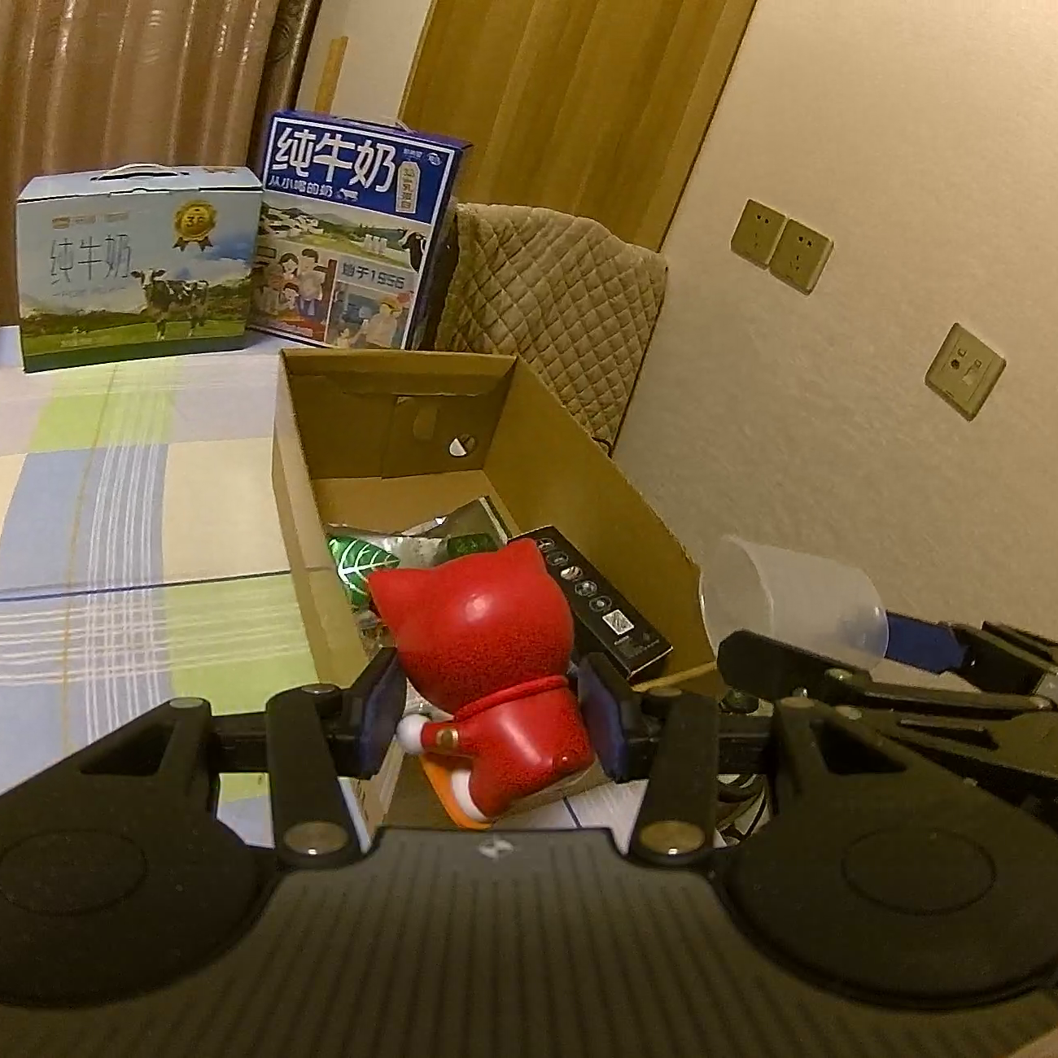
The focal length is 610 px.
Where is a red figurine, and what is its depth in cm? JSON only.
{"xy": [480, 630], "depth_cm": 13.6}
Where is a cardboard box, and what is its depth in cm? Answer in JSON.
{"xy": [133, 259], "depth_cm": 50.9}
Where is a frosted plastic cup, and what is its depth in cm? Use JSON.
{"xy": [815, 604], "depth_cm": 18.8}
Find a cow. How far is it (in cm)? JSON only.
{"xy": [159, 295], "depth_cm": 55.5}
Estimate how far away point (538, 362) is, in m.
0.918
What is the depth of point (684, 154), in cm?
83.2
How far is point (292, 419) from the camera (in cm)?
36.6
